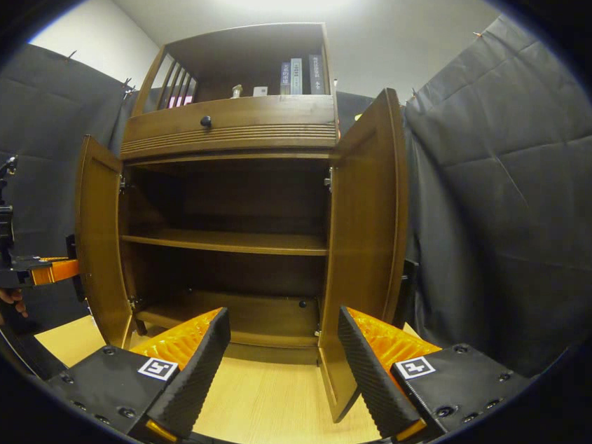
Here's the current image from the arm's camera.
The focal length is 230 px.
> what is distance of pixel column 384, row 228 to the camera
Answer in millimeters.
193
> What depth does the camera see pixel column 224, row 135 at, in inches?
17.5
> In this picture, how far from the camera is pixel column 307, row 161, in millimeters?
491
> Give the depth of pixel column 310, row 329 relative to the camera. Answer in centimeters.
60.8
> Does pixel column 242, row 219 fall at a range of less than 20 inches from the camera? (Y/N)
N
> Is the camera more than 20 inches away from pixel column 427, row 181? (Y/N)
Y
